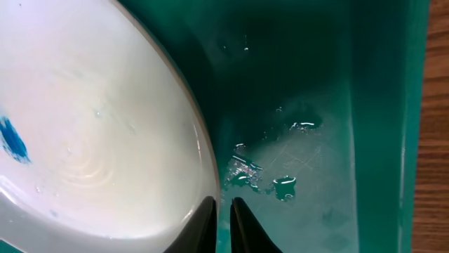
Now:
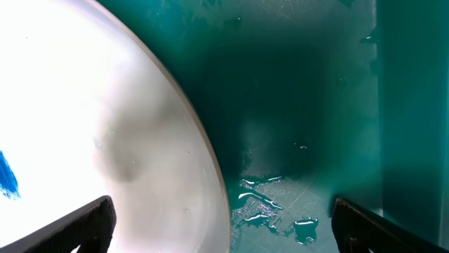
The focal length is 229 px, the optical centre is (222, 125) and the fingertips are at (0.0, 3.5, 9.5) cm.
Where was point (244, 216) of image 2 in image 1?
[228, 176]
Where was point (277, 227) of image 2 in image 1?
[258, 186]
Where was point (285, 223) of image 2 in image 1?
[266, 182]
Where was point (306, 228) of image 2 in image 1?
[285, 186]
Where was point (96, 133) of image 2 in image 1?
[94, 103]
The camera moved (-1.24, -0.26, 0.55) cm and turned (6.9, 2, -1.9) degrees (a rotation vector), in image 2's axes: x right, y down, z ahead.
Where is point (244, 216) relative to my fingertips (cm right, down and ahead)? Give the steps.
Match in image 1: (228, 176)
Lens distortion: small
Corrected for the turn = (228, 176) rotated by (-6.9, -2, 1.9) degrees = (218, 206)
Parallax in x = 218 - 244 = -26 px
Pixels from centre = 218 - 222 = -4 px
Depth = (focal length × move right - pixels from centre × move ahead) / parallax = (229 × (-1.24) - (-4) × 0.55) / (-26) = (-283.96 - (-2.2)) / (-26) = -281.76 / (-26) = 10.8 cm
Right of the camera = (x - centre x) × depth / focal length = (244 - 222) × 10.8 / 229 = 1.0 cm
Down from the camera = (y - centre y) × depth / focal length = (216 - 125) × 10.8 / 229 = 4.3 cm
Offset = (right, down, depth) - fingertips = (1.0, 4.3, 10.8) - (0.0, 3.5, 9.5) = (1.0, 0.8, 1.3) cm
Between the fingers? maybe
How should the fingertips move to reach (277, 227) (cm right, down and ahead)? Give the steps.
Match in image 1: (258, 186)
Lens distortion: small
Corrected for the turn = (258, 186) rotated by (-6.9, -2, 1.9) degrees = (249, 217)
Parallax in x = 249 - 277 = -28 px
Pixels from centre = 249 - 222 = 27 px
Depth = (focal length × move right - pixels from centre × move ahead) / parallax = (229 × (-1.24) - 27 × 0.55) / (-28) = (-283.96 - 14.85) / (-28) = -298.81 / (-28) = 10.7 cm
Right of the camera = (x - centre x) × depth / focal length = (277 - 222) × 10.7 / 229 = 2.6 cm
Down from the camera = (y - centre y) × depth / focal length = (227 - 125) × 10.7 / 229 = 4.8 cm
Offset = (right, down, depth) - fingertips = (2.6, 4.8, 10.7) - (0.0, 3.5, 9.5) = (2.6, 1.3, 1.2) cm
Between the fingers? maybe
